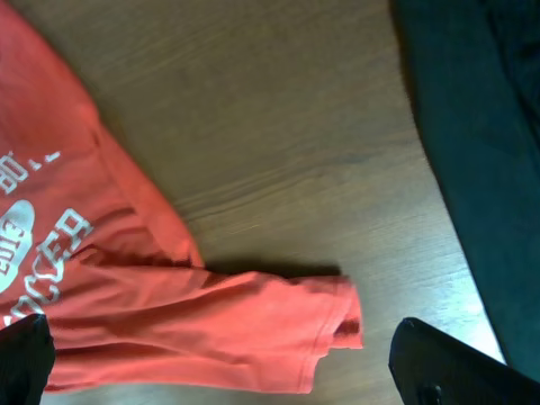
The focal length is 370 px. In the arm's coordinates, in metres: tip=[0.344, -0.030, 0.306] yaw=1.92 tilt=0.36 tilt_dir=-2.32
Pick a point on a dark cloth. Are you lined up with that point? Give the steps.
Dark cloth: pixel (506, 147)
Where the gripper would land: (272, 203)
Offset right in the image ~ 0.226 m
Offset up in the image ~ 0.060 m
Image right, in the arm's axes = (cos(yaw), sin(yaw)) = (cos(1.92), sin(1.92)) = (-0.342, 0.940)
Image up, in the arm's axes = (-sin(yaw), cos(yaw)) = (-0.940, -0.342)
Move = offset right * image right + offset up * image up = 0.226 * (-0.342, 0.940) + 0.060 * (-0.940, -0.342) = (-0.134, 0.192) m
Goal = tip + move = (0.344, -0.030) + (-0.134, 0.192) = (0.210, 0.162) m
Length of the move = sqrt((-0.134)**2 + 0.192**2) = 0.234 m
Lined up (within 0.02 m)? 0.234 >= 0.02, so no
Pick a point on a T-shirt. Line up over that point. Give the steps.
T-shirt: pixel (35, 226)
Where the gripper would land: (272, 203)
Offset right in the image ~ -0.285 m
Offset up in the image ~ -0.034 m
Image right, in the arm's axes = (cos(yaw), sin(yaw)) = (cos(1.92), sin(1.92)) = (-0.342, 0.940)
Image up, in the arm's axes = (-sin(yaw), cos(yaw)) = (-0.940, -0.342)
Move = offset right * image right + offset up * image up = -0.285 * (-0.342, 0.940) + (-0.034) * (-0.940, -0.342) = (0.129, -0.256) m
Goal = tip + move = (0.344, -0.030) + (0.129, -0.256) = (0.473, -0.286) m
Length of the move = sqrt(0.129**2 + (-0.256)**2) = 0.287 m
Lined up before moving (within 0.02 m)? 0.287 >= 0.02, so no
